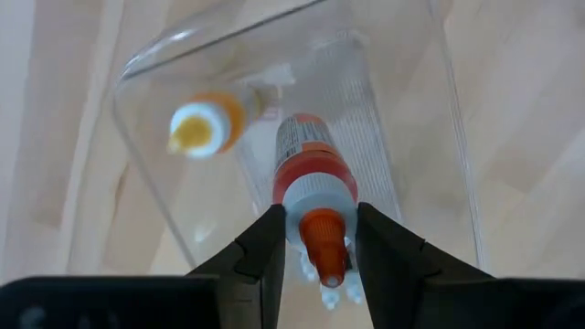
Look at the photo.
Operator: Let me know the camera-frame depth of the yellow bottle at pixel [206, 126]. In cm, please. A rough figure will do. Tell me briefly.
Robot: It's 15 centimetres away.
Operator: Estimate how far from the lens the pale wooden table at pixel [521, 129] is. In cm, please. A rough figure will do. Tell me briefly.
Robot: Looks like 24 centimetres.
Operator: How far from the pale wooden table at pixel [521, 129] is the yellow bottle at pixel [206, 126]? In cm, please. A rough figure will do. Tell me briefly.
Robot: Somewhere around 25 centimetres.
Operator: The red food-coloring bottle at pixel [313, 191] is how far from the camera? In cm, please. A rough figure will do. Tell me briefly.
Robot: Maybe 10 centimetres.
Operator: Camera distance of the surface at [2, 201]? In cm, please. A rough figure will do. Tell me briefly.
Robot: Its depth is about 29 centimetres.
